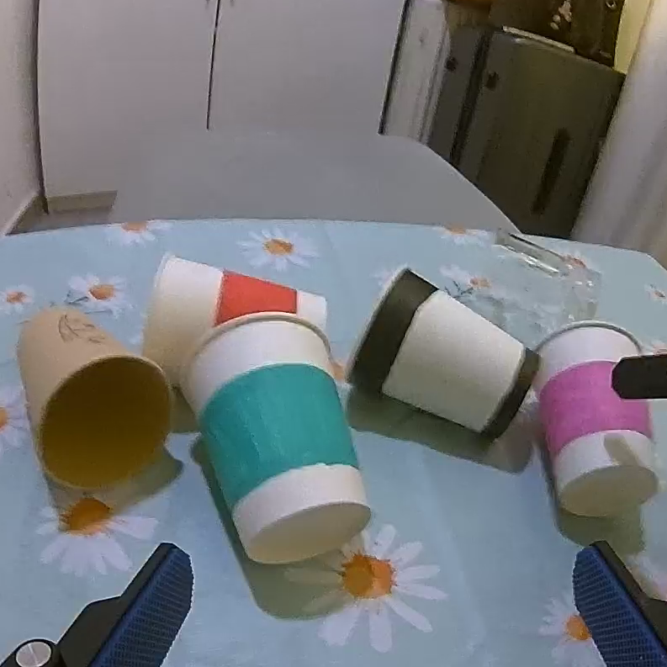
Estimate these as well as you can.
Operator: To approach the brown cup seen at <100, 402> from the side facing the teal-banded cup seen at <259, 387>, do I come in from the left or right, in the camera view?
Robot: Right
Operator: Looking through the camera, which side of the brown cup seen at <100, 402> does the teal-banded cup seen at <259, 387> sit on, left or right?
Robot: Right
